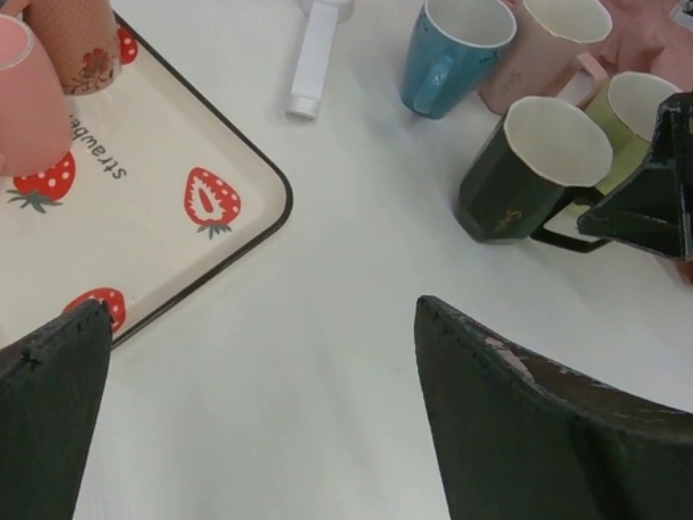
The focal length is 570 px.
Operator: Which way does the pink mug @ column 4, row 85 slide in the picture if it's pulled toward the black mug @ column 545, row 148, left or right?
Robot: Right
Operator: If the pink mug @ column 4, row 85's image x-coordinate (increasing rightward) were mistakenly reported using the black mug @ column 545, row 148's, would the value be too large or too small?
Robot: Too large
